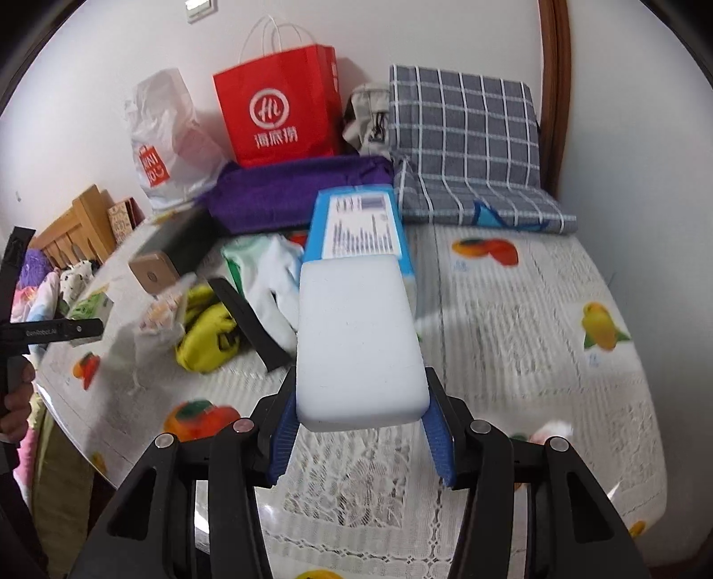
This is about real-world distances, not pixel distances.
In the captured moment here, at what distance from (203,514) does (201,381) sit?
0.394ft

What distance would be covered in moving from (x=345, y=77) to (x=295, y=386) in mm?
633

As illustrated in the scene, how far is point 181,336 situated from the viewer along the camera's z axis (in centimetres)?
21.6

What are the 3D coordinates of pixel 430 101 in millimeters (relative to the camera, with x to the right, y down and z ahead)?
(118, -312, 365)

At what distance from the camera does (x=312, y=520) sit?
12.9 centimetres

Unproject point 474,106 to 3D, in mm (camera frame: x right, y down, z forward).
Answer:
(198, -317, 363)

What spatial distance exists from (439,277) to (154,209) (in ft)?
2.288

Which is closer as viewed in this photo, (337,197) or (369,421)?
(369,421)

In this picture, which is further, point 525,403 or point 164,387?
point 164,387

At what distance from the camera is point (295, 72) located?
1.258 feet

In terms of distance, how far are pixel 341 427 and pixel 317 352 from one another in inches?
1.19

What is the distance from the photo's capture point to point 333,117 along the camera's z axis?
47.0cm

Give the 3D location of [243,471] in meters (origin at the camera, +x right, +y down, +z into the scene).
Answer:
(-0.029, 0.045, 0.053)

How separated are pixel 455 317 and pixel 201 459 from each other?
0.732ft

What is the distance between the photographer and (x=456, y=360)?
8.02 inches

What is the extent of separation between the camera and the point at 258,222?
0.355m

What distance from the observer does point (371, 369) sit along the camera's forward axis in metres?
0.096

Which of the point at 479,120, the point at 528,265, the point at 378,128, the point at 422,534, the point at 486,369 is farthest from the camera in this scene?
the point at 378,128

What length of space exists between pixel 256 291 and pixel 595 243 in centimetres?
59.1

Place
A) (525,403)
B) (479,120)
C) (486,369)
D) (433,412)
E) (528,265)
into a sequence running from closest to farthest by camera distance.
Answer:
(433,412) < (525,403) < (486,369) < (528,265) < (479,120)

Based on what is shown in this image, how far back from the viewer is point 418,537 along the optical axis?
0.114m

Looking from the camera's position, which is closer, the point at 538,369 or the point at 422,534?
the point at 422,534

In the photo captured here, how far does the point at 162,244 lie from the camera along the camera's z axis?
0.915 ft
